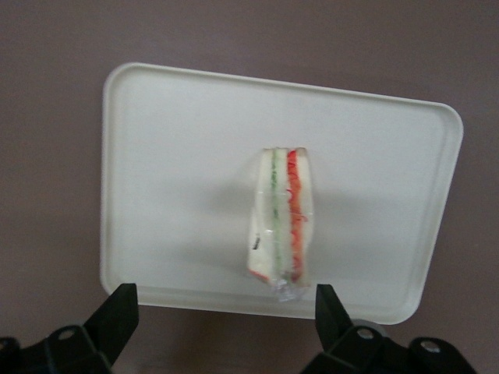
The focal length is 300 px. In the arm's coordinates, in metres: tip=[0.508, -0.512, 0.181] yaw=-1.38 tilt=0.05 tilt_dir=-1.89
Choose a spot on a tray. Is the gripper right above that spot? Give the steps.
Tray: at (188, 132)
Going straight down, the gripper lands at: (233, 206)
Offset right in the picture ≈ -0.046 m
Offset up in the picture ≈ 0.083 m
Picture right, in the arm's axes = (cos(yaw), sin(yaw)) = (cos(-1.38), sin(-1.38)) = (0.190, -0.982)
Picture up, in the arm's axes = (-sin(yaw), cos(yaw)) = (0.982, 0.190)
Move = offset right · picture right + offset up · picture up = -0.046 · (0.190, -0.982) + 0.083 · (0.982, 0.190) = (0.073, 0.061) m
Goal = tip + move = (0.508, -0.512) + (0.073, 0.061) = (0.581, -0.451) m
Length of the move = √(0.073² + 0.061²) = 0.095 m
Lined up (within 0.02 m)? 0.095 ≥ 0.02, so no
